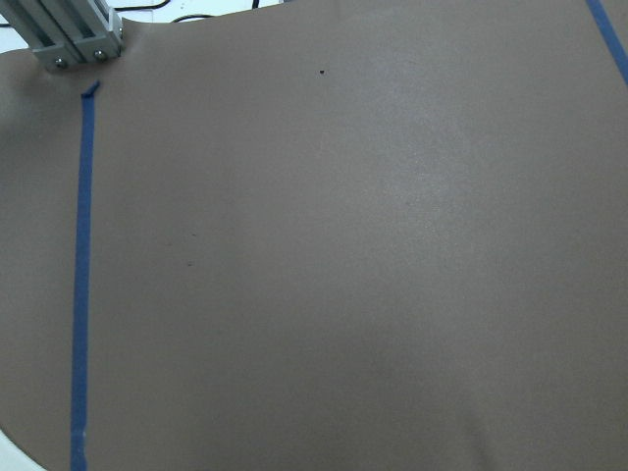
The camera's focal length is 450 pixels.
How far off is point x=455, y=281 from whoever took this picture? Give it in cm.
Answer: Roughly 28.2 cm
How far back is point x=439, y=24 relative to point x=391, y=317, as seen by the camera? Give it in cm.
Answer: Roughly 7.8 cm
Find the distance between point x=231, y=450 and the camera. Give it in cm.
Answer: Roughly 25.8 cm
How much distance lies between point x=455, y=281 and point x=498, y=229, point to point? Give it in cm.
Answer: Roughly 4.6 cm
